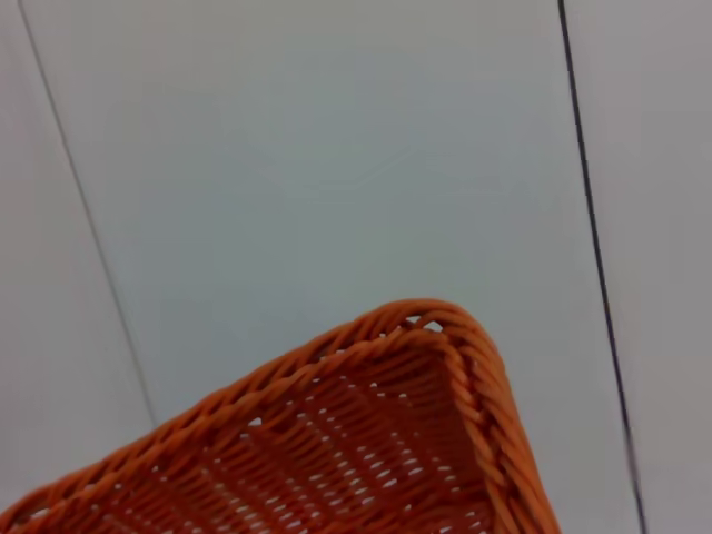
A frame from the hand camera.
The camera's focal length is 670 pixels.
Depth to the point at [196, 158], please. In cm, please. 52 centimeters
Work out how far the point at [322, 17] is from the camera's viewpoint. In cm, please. 45 centimeters
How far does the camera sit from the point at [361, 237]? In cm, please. 49 centimeters
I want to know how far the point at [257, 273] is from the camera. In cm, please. 53 centimeters
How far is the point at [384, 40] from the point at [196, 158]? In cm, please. 18 centimeters
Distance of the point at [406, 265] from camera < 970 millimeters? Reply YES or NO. YES
